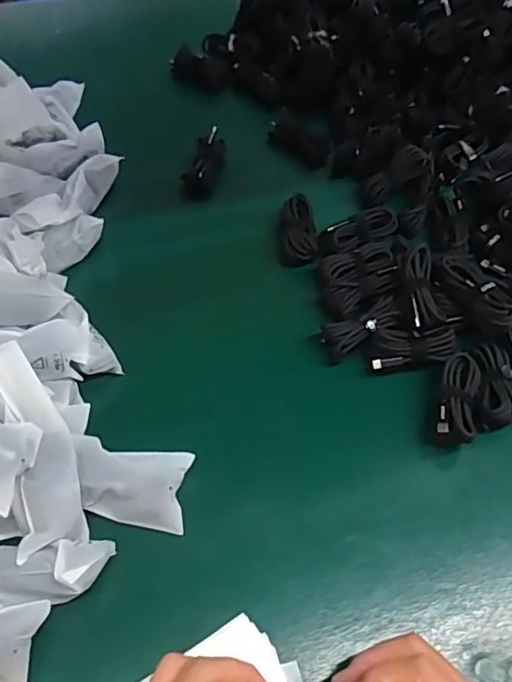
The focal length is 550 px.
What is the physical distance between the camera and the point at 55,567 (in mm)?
351

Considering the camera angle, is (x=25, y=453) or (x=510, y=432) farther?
(x=510, y=432)

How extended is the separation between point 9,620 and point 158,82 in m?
0.634

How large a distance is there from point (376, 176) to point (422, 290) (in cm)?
17.1

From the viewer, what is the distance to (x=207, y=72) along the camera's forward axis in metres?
0.710

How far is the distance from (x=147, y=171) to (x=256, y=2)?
0.282m

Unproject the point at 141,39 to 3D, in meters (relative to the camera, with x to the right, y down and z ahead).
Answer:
(-0.160, -0.422, 0.769)

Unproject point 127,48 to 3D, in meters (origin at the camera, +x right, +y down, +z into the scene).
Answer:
(-0.178, -0.404, 0.758)

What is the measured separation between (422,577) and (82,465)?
256 millimetres

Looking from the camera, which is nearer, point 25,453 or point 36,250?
point 25,453

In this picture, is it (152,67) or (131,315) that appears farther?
(152,67)

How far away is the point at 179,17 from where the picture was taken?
2.602 ft

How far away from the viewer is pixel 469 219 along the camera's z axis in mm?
555

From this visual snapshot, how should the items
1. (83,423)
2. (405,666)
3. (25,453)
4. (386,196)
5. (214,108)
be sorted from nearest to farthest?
(405,666) < (25,453) < (83,423) < (386,196) < (214,108)

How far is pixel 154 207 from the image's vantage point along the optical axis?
0.604m

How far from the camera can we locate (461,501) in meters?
0.423

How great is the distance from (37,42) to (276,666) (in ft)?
2.629

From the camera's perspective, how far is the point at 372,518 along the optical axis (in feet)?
1.369

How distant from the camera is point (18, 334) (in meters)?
0.439

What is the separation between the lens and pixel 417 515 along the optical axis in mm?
417

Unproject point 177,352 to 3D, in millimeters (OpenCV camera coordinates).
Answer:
(-71, 10, 496)

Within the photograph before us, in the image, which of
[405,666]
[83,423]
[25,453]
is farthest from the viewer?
[83,423]

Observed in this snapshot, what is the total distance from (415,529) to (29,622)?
0.271 m
